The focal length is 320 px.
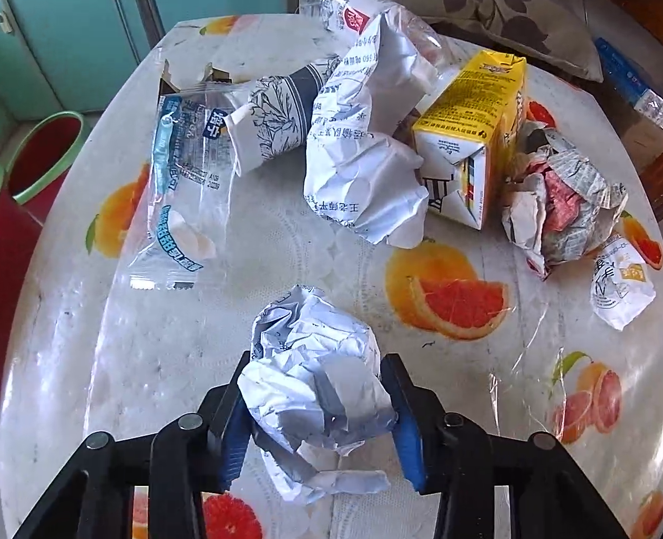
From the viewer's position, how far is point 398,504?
0.116 metres

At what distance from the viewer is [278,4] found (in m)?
0.473

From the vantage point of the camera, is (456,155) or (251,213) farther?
(251,213)

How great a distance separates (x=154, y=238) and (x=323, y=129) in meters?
0.089

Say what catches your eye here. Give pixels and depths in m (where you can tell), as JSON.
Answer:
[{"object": "yellow carton", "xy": [477, 112], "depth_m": 0.129}, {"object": "white wrapper", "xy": [367, 138], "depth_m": 0.125}, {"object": "clear plastic bag", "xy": [178, 174]}, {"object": "fruit-print table", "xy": [482, 401], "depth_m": 0.137}, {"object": "crumpled white paper ball", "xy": [303, 327], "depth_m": 0.103}, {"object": "small packet", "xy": [619, 280]}]

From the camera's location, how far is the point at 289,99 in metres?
0.143

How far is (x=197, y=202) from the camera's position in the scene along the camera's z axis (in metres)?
0.148

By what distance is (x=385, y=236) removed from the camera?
0.140 m

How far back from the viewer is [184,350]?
13.7cm

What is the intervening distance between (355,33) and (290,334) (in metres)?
0.242

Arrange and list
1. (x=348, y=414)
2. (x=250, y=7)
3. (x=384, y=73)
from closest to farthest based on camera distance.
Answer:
1. (x=348, y=414)
2. (x=384, y=73)
3. (x=250, y=7)

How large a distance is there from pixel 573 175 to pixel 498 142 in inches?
1.61

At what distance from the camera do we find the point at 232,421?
78 millimetres

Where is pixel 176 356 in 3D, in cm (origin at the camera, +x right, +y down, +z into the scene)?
(-7.3, 4.1, 13.6)

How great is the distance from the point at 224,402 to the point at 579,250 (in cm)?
17.8

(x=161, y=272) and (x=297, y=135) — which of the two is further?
(x=297, y=135)

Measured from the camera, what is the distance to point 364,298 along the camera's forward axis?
154mm

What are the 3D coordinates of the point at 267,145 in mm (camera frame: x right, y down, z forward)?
(-31, -61, 150)
